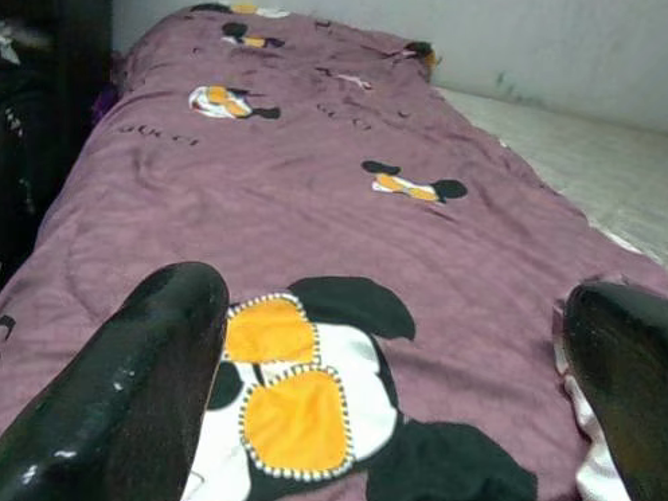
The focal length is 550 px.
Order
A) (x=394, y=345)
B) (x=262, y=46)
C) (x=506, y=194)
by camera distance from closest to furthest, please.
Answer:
(x=394, y=345), (x=506, y=194), (x=262, y=46)

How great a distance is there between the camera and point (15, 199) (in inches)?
36.09

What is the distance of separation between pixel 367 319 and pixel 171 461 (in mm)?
339

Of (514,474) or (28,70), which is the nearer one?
(514,474)

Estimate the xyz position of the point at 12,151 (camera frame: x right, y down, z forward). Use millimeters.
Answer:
(-514, -159, 909)

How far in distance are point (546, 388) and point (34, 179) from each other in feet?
2.936

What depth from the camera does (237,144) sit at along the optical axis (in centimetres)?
71.1

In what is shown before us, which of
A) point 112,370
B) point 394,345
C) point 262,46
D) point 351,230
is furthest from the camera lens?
point 262,46

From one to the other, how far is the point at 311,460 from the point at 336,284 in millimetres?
184

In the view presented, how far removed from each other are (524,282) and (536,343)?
9.6 cm

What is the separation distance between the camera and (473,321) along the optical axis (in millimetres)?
443

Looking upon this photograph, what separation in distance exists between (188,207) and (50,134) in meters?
0.614

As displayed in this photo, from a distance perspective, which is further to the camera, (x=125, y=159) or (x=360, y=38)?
(x=360, y=38)

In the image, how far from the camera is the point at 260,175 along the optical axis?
63.6 cm

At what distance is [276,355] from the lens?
359mm

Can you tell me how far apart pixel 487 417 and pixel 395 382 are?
62 mm

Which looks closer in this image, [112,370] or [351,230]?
[112,370]

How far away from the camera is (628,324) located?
0.256 ft

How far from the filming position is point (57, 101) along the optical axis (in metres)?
1.019

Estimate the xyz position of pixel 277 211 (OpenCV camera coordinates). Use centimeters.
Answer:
(-5.7, -4.0, 56.3)

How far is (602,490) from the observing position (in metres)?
0.268

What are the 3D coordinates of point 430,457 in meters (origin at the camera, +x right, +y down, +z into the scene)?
(0.054, 0.116, 0.302)

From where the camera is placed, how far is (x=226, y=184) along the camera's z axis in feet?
1.952
